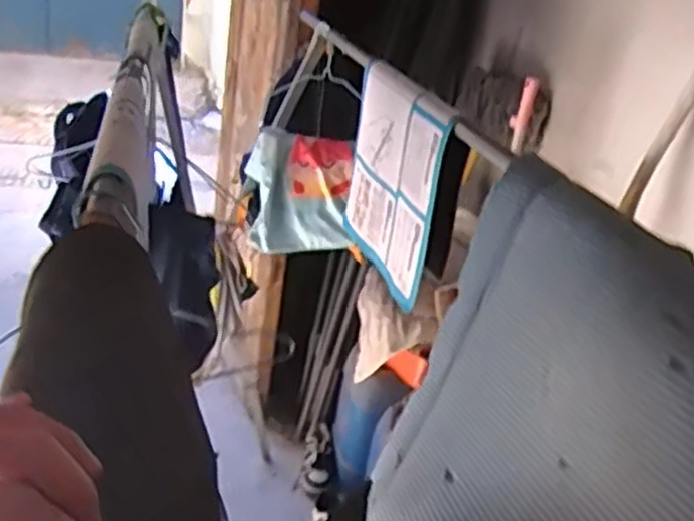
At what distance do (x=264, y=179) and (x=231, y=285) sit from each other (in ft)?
1.11

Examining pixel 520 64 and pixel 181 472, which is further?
pixel 520 64

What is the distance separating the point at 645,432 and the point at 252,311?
1.67 meters

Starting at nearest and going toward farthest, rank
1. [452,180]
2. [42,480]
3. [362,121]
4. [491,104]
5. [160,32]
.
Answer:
[42,480], [452,180], [362,121], [160,32], [491,104]

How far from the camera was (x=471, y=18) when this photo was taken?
8.018 feet

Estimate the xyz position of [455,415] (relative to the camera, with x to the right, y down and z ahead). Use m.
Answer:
(0.116, 0.170, 0.878)

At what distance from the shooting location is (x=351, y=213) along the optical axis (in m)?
1.45

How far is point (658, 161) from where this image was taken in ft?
5.01

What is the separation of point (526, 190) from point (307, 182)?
2.847 feet

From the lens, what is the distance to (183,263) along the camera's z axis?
1164 mm

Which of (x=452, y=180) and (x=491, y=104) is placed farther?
(x=491, y=104)

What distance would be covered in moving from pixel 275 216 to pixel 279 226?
30mm

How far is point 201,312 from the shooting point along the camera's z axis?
4.012 ft

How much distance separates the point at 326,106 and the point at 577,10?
672mm

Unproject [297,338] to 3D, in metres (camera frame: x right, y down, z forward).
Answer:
(-0.152, 0.233, 2.353)

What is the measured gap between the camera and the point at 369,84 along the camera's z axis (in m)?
1.38

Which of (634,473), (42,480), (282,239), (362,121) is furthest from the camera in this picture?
(282,239)

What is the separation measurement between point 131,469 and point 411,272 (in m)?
0.66

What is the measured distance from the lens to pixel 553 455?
0.72m

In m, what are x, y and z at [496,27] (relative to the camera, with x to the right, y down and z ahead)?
(0.404, -0.642, 2.222)

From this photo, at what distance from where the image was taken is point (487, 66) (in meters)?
2.23

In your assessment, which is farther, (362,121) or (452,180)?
(362,121)

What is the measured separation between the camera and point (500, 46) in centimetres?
219.5
